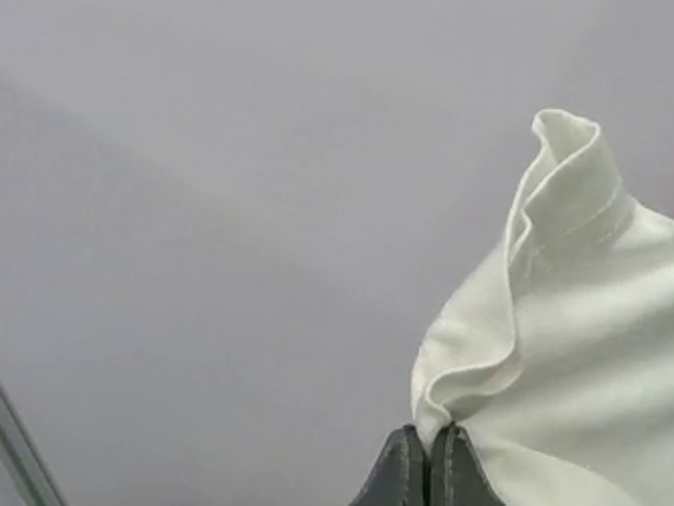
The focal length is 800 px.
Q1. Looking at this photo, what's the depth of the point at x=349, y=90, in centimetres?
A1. 88.3 centimetres

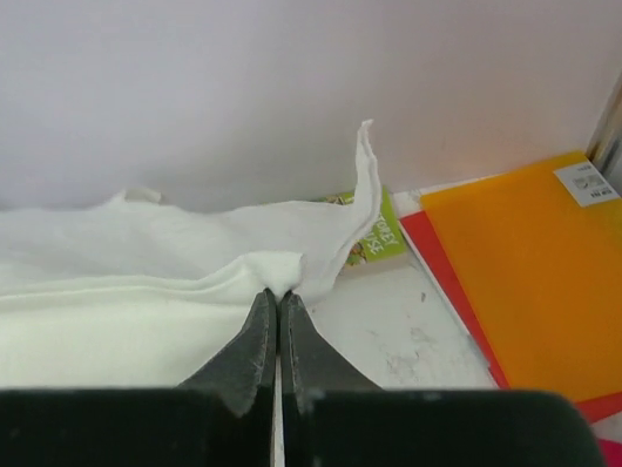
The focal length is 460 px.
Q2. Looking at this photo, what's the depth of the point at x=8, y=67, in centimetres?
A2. 46.9 centimetres

